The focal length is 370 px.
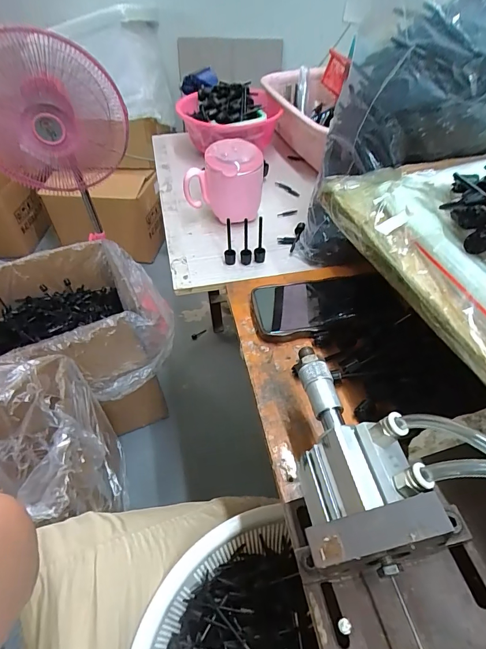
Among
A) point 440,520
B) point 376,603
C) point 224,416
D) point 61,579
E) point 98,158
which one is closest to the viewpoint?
point 440,520

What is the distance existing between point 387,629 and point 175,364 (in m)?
1.098

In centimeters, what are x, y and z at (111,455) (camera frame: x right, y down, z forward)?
(-27.5, 27.4, 75.6)

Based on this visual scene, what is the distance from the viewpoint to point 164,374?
1.229 m

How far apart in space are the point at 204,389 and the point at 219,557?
77.8 centimetres

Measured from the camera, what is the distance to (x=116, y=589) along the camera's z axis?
0.374m

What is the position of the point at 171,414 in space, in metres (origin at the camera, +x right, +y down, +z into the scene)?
(-0.225, 0.286, 1.151)

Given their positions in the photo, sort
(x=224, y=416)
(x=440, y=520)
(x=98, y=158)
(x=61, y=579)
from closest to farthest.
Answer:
(x=440, y=520), (x=61, y=579), (x=98, y=158), (x=224, y=416)

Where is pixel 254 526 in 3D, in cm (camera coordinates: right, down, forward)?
(1.4, 24.8, 44.0)

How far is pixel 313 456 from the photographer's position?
0.800 feet

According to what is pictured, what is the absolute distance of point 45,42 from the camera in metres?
0.746

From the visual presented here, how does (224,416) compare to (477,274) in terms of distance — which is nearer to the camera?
(477,274)

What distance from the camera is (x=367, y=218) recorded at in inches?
12.07

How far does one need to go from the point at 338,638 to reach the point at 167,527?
0.295 meters

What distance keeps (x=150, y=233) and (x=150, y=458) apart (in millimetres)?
932

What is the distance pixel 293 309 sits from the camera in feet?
1.733

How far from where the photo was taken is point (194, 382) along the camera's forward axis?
1220 millimetres

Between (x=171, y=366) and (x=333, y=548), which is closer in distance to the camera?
(x=333, y=548)

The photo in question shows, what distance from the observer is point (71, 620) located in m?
0.337

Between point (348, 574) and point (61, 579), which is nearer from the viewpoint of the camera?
point (348, 574)

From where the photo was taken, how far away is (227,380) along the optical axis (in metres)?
1.227

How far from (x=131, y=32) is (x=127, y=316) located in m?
0.940

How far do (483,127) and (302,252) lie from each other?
0.220 m
